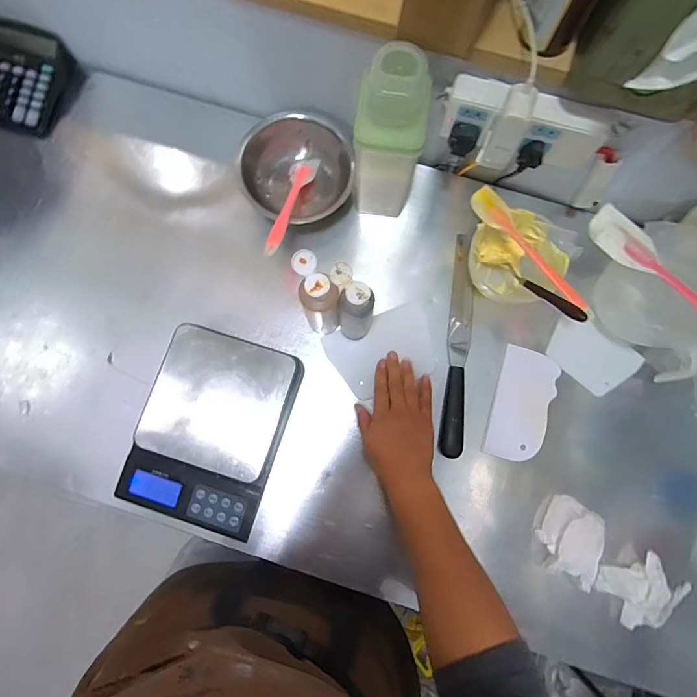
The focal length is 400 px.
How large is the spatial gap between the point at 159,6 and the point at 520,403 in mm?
691

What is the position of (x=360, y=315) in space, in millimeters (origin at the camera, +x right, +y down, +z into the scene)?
(14, -38, 462)

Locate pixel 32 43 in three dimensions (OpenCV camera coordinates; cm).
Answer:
(-47.9, -46.2, 61.1)

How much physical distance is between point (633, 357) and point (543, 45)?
414 millimetres

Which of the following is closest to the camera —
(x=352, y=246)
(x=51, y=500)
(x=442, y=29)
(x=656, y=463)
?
(x=442, y=29)

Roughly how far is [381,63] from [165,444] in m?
0.496

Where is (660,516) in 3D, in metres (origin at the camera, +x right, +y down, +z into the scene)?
(0.575, 0.310, 0.740)

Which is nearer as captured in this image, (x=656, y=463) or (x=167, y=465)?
(x=167, y=465)

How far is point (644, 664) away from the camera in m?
0.700

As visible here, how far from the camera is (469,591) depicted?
1.223 feet

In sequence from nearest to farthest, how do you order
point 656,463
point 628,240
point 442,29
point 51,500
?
point 442,29 → point 628,240 → point 656,463 → point 51,500

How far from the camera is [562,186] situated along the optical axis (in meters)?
0.580

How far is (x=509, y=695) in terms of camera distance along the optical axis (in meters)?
0.303

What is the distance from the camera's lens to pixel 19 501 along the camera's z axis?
52.14 inches

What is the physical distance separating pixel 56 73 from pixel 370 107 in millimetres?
507

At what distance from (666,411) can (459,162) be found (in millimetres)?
678

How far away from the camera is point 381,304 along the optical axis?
570mm

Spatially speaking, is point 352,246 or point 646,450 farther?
point 646,450

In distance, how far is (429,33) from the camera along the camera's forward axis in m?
0.404

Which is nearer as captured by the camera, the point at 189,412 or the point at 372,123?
the point at 372,123

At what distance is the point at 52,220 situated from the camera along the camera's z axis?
24.10 inches

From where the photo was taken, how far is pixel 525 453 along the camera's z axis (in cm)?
53.6

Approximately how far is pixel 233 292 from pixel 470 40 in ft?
1.441
